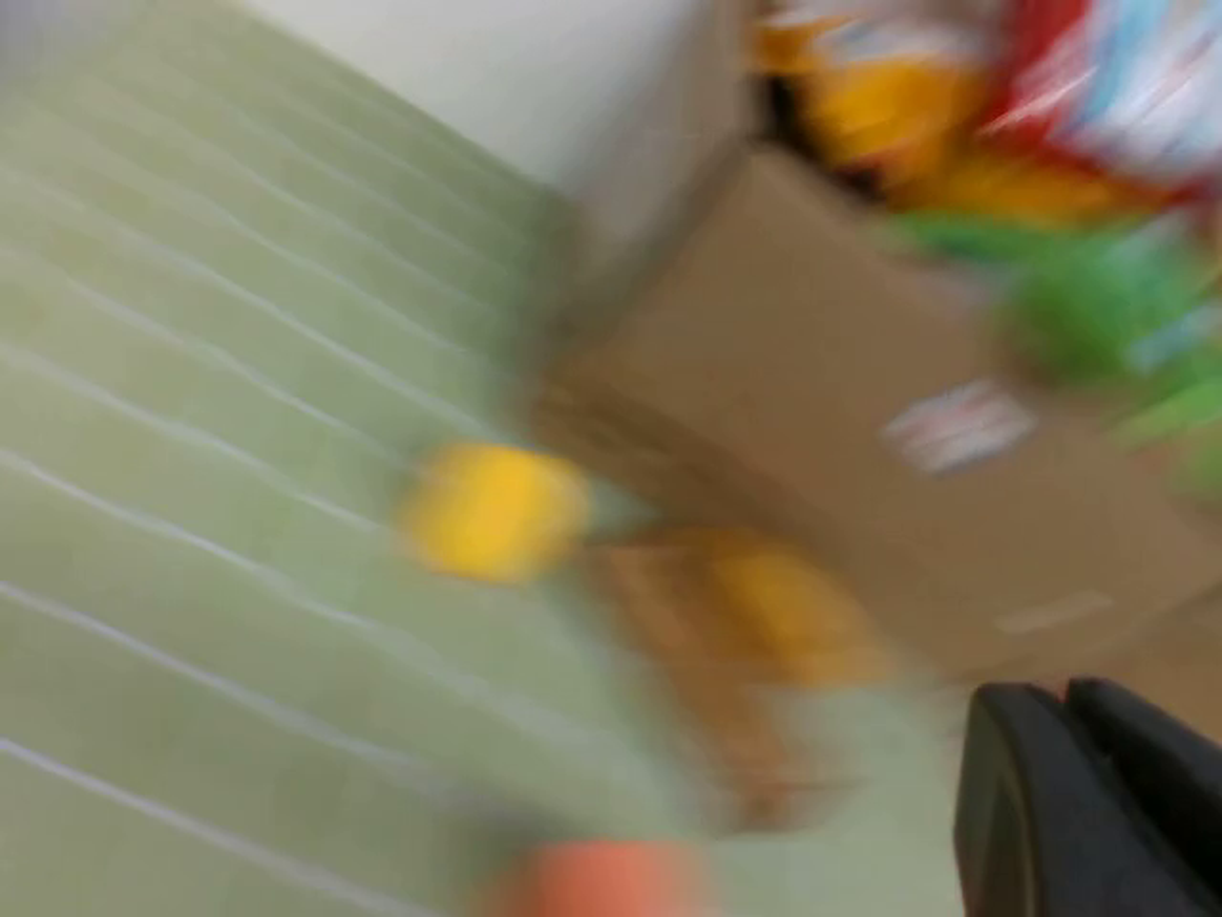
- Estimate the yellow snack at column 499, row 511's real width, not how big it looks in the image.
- 4.6 centimetres
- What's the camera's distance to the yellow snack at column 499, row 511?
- 37.8 centimetres
